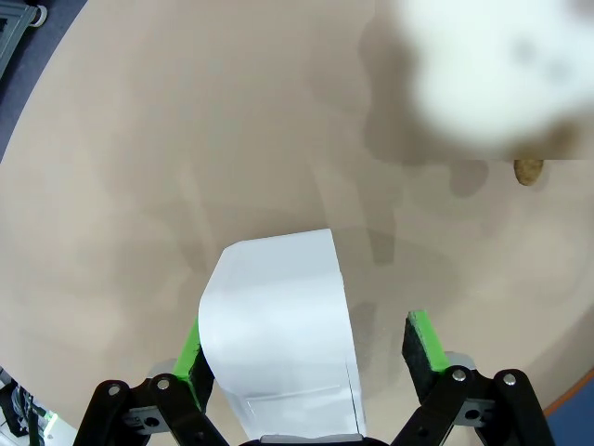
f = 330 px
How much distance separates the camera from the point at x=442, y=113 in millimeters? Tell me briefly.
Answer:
Around 136mm.
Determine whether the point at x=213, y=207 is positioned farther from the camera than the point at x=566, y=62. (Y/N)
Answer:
Y.
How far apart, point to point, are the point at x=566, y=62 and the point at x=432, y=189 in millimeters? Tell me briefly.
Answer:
About 86mm apart.
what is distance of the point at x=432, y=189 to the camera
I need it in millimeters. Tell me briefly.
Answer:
Around 149mm.
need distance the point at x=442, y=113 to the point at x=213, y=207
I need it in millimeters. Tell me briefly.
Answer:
~114mm
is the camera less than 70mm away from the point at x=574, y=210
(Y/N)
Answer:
N.
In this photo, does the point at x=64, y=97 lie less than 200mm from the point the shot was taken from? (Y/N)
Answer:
Y.
